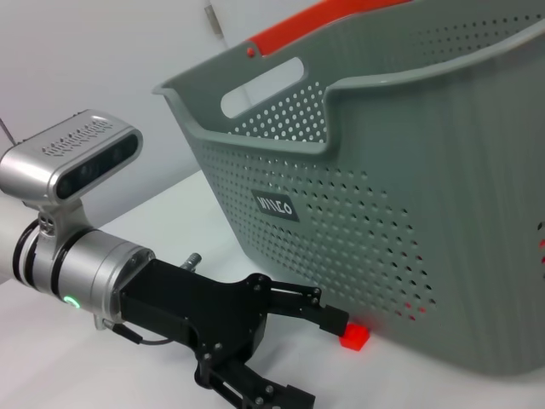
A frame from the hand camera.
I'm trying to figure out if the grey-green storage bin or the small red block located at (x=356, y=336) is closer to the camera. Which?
the grey-green storage bin
